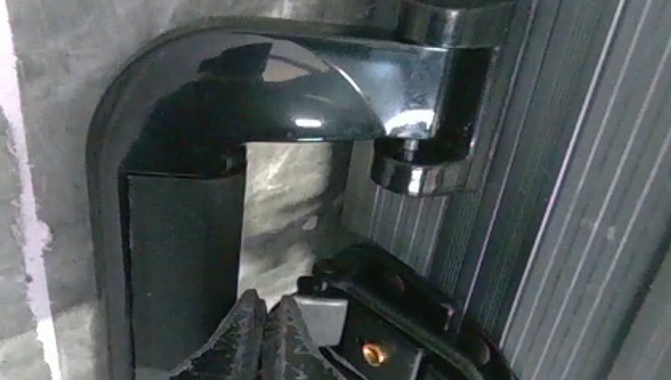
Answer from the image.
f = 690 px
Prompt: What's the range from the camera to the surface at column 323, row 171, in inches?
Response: Roughly 6.7 in

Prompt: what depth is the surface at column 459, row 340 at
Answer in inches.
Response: Roughly 5.6 in

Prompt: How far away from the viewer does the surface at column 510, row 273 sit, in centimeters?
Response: Roughly 12.9 cm

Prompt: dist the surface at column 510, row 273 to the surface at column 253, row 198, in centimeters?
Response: Roughly 6.0 cm

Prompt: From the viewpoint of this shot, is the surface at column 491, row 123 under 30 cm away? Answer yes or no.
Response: Yes

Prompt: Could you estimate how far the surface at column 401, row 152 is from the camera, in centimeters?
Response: Roughly 12.1 cm

